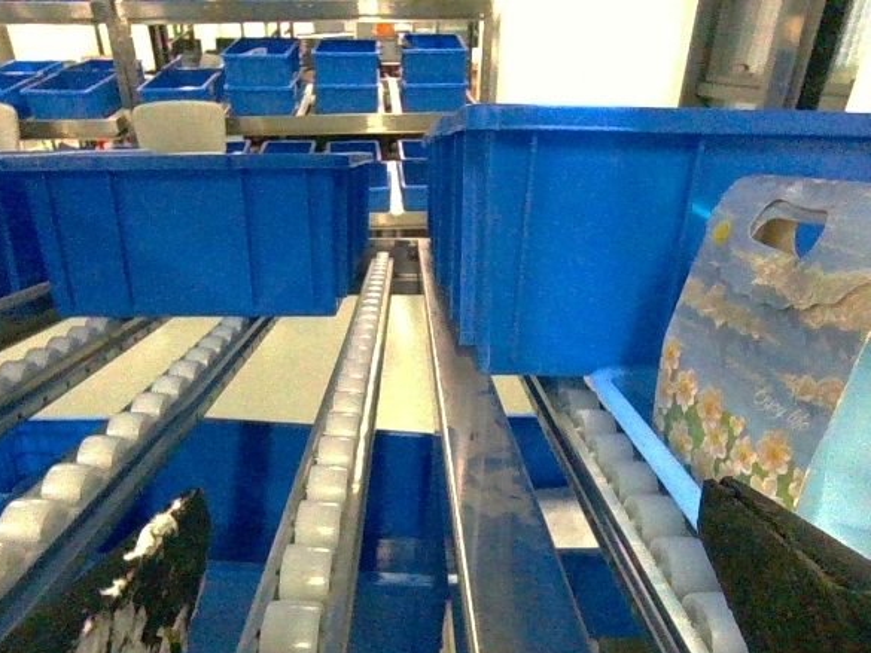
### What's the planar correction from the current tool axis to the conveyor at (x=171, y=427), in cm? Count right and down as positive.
(-18.4, 19.9)

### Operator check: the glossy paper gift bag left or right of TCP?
right

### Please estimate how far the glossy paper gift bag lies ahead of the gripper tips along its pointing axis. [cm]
13.5

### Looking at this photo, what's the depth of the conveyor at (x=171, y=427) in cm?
45.4

